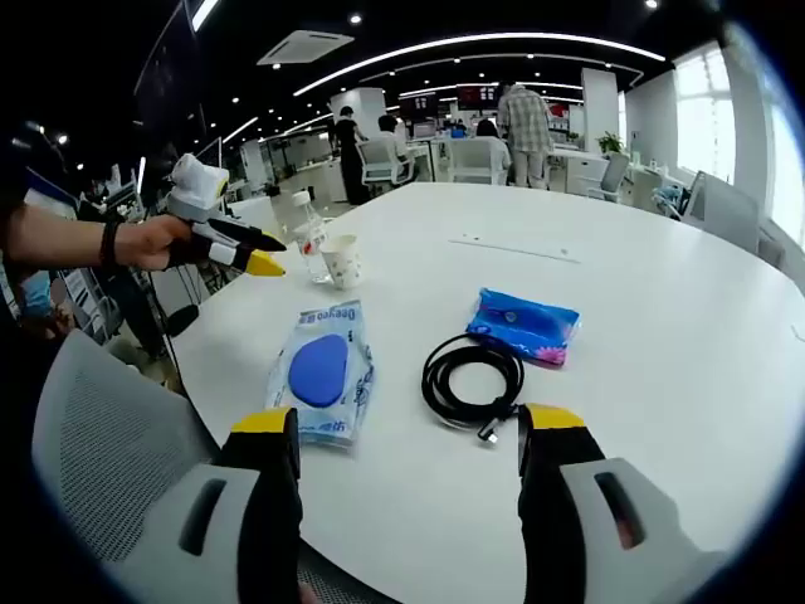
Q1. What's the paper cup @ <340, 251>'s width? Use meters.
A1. 0.057 m.

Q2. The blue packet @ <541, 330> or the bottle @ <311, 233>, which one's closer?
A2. The blue packet.

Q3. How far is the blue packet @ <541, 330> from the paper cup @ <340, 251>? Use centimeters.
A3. 31.3 cm.

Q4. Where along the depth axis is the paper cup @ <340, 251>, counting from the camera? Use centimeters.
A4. 40.8 cm.

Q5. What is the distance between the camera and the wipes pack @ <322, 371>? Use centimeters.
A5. 29.2 cm.

